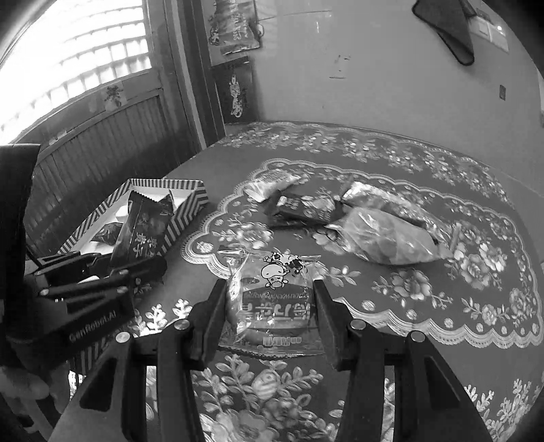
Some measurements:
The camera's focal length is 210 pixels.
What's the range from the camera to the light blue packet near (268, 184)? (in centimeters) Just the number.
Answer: 30.2
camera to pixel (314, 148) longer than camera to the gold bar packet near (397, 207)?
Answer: Yes
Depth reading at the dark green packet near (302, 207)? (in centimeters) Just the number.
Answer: 25.2
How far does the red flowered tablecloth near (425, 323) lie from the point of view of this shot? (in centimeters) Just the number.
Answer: 14.4
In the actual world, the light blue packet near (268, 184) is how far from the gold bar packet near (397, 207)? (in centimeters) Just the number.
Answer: 18.2
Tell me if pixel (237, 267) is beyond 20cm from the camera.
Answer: No
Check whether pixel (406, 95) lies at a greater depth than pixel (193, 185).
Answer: Yes
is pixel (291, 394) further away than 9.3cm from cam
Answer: Yes
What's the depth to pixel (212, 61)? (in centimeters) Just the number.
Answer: 57.2
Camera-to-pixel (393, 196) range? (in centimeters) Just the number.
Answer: 22.7
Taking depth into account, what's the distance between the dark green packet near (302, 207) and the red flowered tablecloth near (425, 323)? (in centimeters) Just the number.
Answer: 19.2
